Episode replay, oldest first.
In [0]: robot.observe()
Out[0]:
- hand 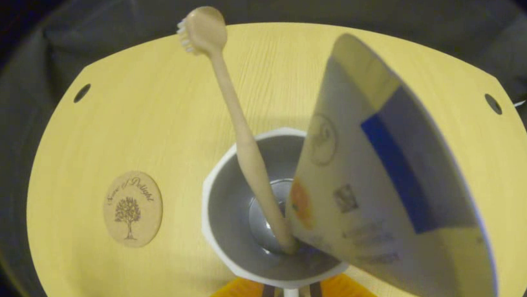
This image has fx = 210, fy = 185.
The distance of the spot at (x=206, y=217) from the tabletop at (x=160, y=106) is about 22.2 cm.
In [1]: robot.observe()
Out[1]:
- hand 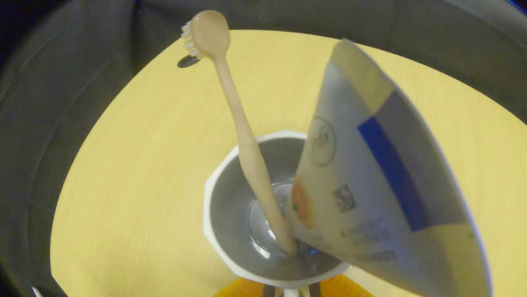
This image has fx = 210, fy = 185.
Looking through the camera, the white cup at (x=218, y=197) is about 10.4 cm away.
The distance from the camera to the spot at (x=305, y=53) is 33.0 cm.
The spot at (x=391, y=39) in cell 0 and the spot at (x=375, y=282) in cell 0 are 43.7 cm apart.
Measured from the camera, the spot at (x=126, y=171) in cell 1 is 25.5 cm away.
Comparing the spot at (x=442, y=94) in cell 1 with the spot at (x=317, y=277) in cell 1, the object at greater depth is the spot at (x=442, y=94) in cell 1.
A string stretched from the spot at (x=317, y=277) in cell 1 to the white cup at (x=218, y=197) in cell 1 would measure 6.7 cm.
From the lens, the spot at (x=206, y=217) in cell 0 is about 9.2 cm away.
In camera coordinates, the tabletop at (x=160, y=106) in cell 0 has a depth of 25.2 cm.
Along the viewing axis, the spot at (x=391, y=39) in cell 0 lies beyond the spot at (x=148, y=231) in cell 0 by 11.5 cm.
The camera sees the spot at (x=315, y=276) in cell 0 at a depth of 7.5 cm.
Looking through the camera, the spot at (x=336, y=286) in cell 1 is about 7.9 cm away.
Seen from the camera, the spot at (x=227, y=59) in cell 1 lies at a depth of 35.3 cm.
